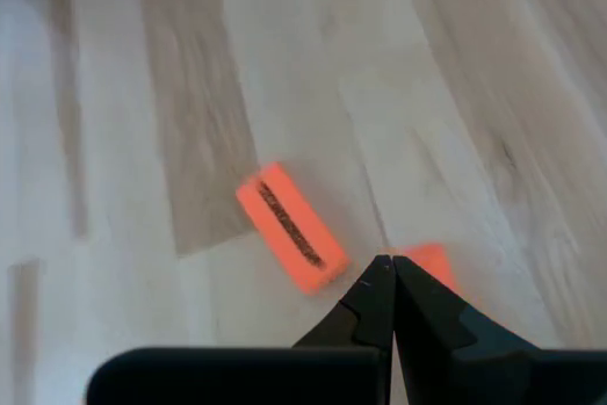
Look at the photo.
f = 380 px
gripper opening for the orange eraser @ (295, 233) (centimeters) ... 2.1
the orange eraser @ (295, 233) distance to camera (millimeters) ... 142
